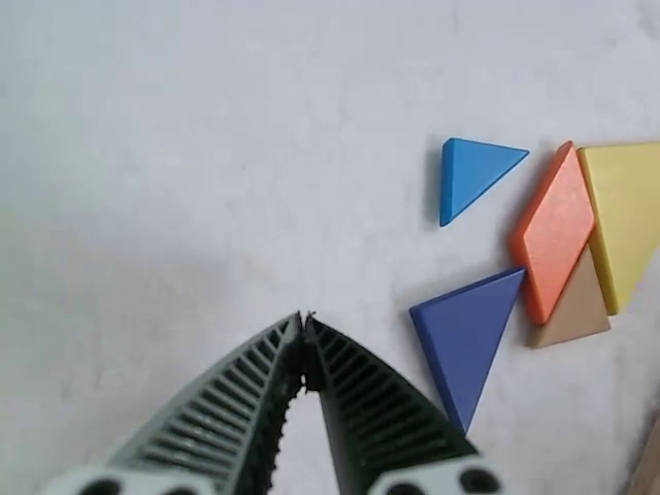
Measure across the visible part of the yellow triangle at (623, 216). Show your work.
Real size ≈ 6.0 cm
Endpoints: (618, 144), (630, 296)
Size in pixels = √((630 − 618)² + (296 − 144)²) = 152 px
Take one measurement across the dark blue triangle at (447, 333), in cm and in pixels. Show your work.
Real size ≈ 3.1 cm
Endpoints: (413, 321), (496, 352)
Size in pixels = √((496 − 413)² + (352 − 321)²) = 89 px
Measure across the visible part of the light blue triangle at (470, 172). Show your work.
Real size ≈ 2.4 cm
Endpoints: (444, 142), (487, 191)
Size in pixels = √((487 − 444)² + (191 − 142)²) = 65 px
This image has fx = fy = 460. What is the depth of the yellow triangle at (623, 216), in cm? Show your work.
Depth = focal length × real size ÷ size in pixels = 460 × 6.0 ÷ 152 = 18.2 cm
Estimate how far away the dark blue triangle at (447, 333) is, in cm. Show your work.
Depth = focal length × real size ÷ size in pixels = 460 × 3.1 ÷ 89 = 16.0 cm
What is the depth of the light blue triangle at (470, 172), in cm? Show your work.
Depth = focal length × real size ÷ size in pixels = 460 × 2.4 ÷ 65 = 17.0 cm
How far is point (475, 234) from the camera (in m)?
0.180
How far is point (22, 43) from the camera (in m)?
0.159
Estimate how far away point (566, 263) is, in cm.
17.6
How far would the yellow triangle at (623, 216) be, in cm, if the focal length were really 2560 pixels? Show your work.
Depth = focal length × real size ÷ size in pixels = 2560 × 6.0 ÷ 152 = 101.1 cm
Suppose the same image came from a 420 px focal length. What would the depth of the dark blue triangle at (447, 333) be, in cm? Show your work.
Depth = focal length × real size ÷ size in pixels = 420 × 3.1 ÷ 89 = 14.6 cm
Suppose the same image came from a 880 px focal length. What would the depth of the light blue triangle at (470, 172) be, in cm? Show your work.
Depth = focal length × real size ÷ size in pixels = 880 × 2.4 ÷ 65 = 32.5 cm
